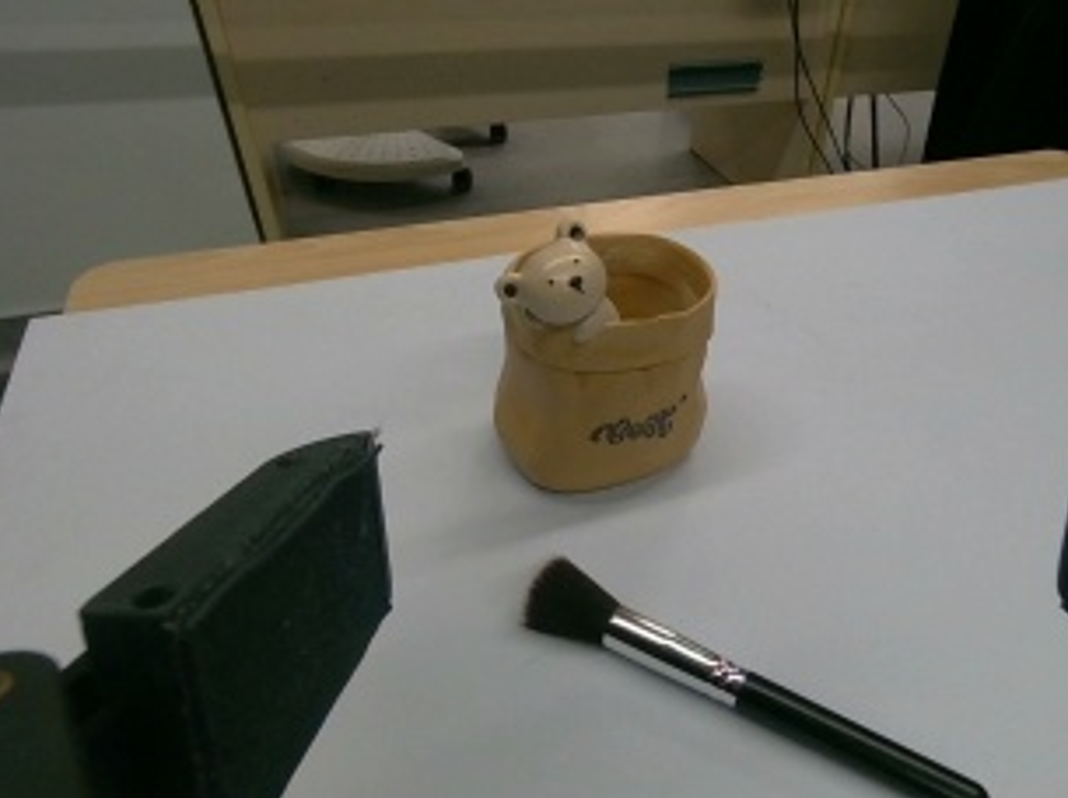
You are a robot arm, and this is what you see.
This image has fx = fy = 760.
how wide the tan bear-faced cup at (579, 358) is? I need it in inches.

About 2.8 in.

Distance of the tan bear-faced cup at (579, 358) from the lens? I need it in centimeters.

About 25.5 cm.

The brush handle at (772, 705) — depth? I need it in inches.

About 8.7 in.

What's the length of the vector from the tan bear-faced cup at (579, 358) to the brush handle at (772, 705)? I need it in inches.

About 4.9 in.

